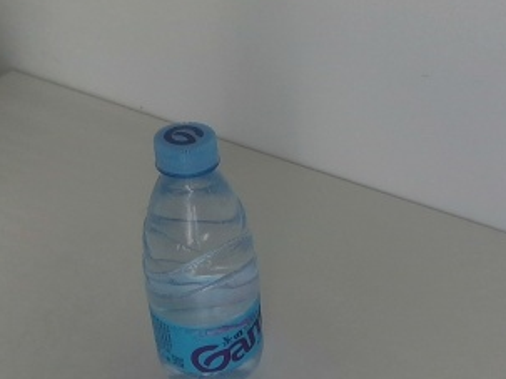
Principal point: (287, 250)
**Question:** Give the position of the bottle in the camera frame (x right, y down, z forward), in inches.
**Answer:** (-1.8, 0.2, 15.3)

